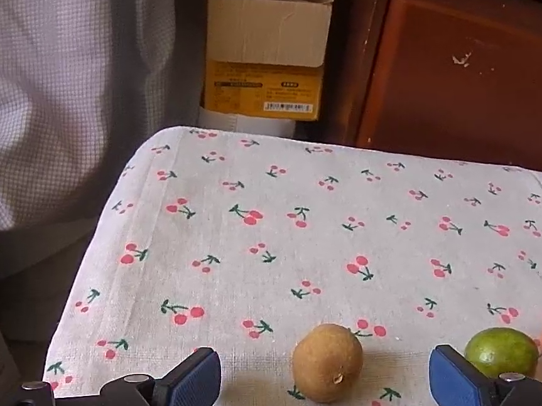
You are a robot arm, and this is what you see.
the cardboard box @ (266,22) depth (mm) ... 429
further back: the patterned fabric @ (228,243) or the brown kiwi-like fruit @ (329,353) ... patterned fabric
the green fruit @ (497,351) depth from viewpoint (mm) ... 175
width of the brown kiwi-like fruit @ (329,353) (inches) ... 1.1
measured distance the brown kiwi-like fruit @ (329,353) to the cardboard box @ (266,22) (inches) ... 14.9
